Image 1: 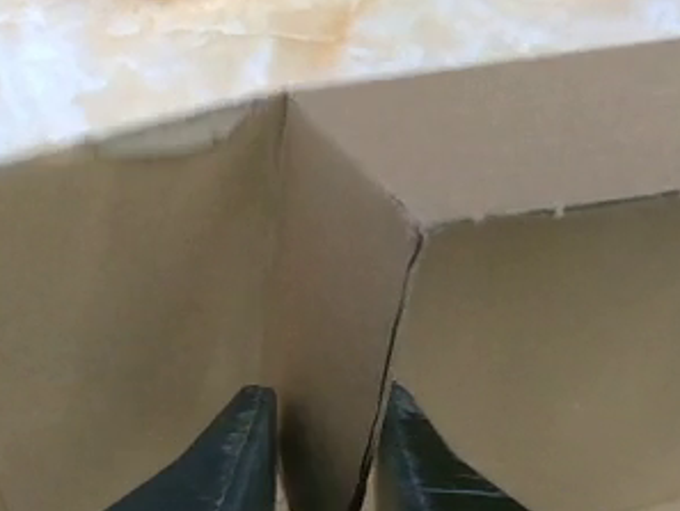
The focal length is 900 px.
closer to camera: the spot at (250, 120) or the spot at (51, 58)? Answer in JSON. {"value": "spot at (250, 120)"}
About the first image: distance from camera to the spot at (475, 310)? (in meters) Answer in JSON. {"value_m": 0.207}
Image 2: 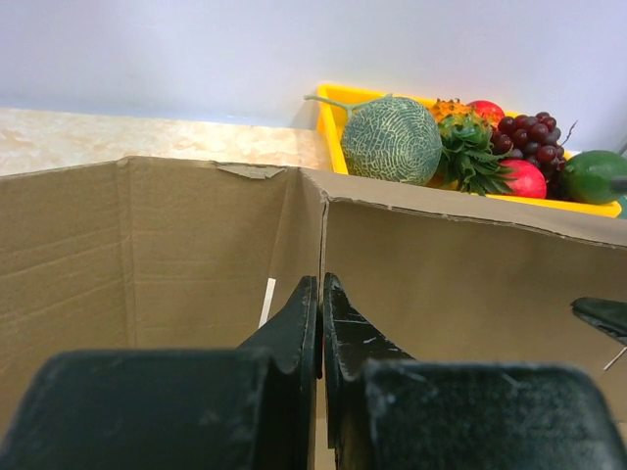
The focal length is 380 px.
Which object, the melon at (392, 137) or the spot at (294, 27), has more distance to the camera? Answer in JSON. {"value": "spot at (294, 27)"}
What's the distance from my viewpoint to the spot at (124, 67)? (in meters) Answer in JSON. {"value_m": 0.493}
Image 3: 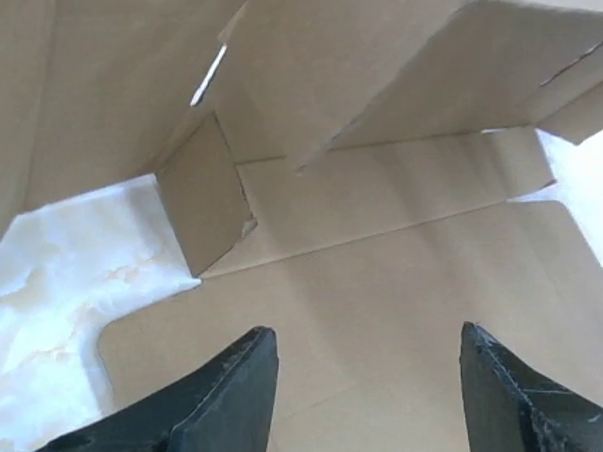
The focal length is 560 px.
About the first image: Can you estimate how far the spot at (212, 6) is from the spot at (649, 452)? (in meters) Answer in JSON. {"value_m": 0.246}
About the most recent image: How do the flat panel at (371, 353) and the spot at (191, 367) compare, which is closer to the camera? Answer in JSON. {"value": "spot at (191, 367)"}
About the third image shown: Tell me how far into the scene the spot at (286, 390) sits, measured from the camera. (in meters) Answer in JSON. {"value_m": 0.263}
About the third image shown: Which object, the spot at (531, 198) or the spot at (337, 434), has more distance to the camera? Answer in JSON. {"value": "spot at (531, 198)"}
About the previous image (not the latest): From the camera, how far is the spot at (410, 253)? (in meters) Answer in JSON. {"value_m": 0.193}
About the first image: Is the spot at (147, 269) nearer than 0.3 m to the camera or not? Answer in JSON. {"value": true}
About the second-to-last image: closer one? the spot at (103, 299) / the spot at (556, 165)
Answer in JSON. {"value": "spot at (103, 299)"}
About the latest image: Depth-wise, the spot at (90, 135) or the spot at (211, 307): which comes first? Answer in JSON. {"value": "spot at (90, 135)"}
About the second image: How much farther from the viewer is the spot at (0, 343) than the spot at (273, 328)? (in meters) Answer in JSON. {"value_m": 0.059}
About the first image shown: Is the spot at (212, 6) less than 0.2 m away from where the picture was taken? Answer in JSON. {"value": false}
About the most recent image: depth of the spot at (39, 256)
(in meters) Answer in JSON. {"value_m": 0.249}
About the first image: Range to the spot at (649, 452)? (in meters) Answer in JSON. {"value_m": 0.267}
